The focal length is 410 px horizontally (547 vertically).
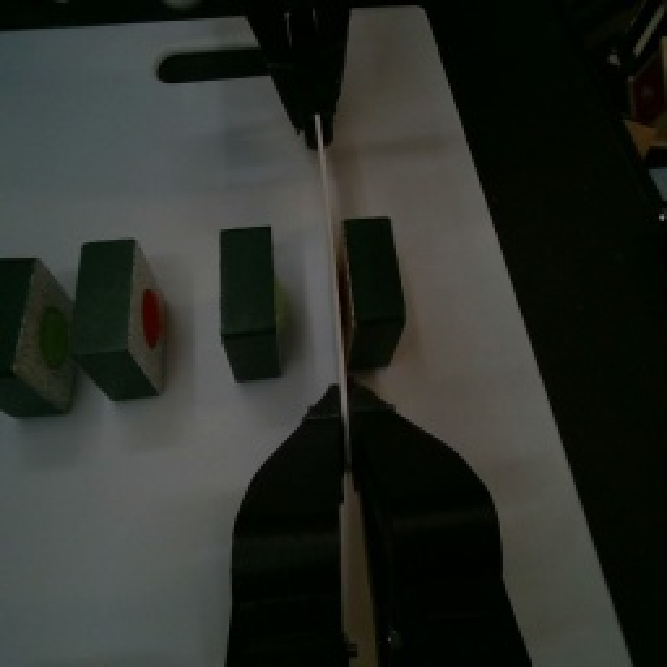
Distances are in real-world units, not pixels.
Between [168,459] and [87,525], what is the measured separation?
35 mm

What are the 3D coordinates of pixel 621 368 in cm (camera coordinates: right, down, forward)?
(13.9, 1.2, 19.7)

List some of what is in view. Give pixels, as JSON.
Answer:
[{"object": "knife", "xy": [337, 269]}]

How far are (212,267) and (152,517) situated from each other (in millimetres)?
90

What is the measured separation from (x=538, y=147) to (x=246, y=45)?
0.597 feet

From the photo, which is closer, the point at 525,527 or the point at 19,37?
the point at 525,527

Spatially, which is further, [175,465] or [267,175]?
[267,175]

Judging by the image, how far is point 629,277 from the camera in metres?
0.213

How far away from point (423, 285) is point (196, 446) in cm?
12.0

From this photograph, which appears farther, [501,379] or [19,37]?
[19,37]

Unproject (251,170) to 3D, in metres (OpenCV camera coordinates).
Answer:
(-0.045, -0.067, 0.220)

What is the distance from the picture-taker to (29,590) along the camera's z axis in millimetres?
153

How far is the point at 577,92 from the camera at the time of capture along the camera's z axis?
25.4cm

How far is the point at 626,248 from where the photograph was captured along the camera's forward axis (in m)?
0.219

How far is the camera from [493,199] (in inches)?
8.82

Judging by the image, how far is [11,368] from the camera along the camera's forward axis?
0.461 ft

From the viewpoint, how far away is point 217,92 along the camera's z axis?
237 millimetres

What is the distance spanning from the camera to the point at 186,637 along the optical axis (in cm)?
15.0
